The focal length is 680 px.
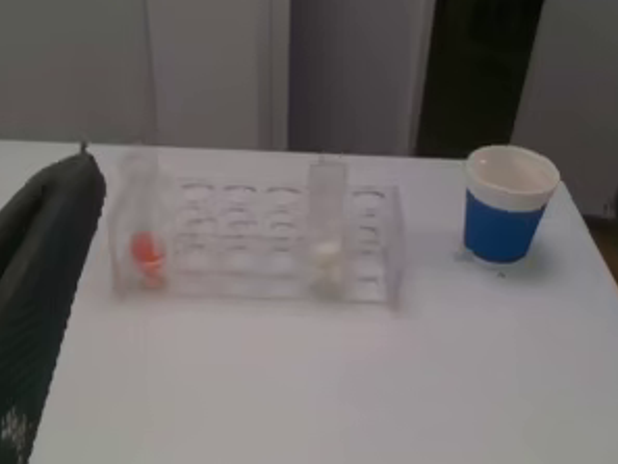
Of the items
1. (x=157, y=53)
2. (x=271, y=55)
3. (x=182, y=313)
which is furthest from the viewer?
(x=157, y=53)

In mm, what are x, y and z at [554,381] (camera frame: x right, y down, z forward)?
(183, 111, 506)

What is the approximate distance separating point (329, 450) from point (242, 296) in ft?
0.535

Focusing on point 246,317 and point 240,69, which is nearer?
point 246,317

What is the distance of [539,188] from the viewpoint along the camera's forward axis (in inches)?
22.34

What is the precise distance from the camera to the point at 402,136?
54.22 inches

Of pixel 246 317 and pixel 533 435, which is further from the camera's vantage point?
pixel 246 317

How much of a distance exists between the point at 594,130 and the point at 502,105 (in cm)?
88.8

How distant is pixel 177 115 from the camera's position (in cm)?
146.0

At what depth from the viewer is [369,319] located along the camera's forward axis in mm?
555

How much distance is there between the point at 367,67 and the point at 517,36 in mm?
1656

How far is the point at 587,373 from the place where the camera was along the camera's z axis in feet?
1.689

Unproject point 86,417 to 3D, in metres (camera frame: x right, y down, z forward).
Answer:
(-0.154, 0.128, 0.470)

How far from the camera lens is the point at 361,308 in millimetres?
564

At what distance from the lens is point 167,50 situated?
54.88 inches

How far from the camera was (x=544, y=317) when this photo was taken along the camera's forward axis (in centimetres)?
56.1

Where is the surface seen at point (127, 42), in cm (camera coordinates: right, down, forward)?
(-39.0, -40.8, 144.0)

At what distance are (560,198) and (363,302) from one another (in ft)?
0.879

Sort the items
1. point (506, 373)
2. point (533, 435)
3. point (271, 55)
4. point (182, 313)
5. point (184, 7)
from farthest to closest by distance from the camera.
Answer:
point (184, 7), point (271, 55), point (182, 313), point (506, 373), point (533, 435)

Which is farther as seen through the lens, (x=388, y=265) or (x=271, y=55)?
(x=271, y=55)

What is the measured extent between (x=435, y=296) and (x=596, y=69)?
1233mm

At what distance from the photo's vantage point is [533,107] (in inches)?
66.10

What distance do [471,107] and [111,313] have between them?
217.1 centimetres
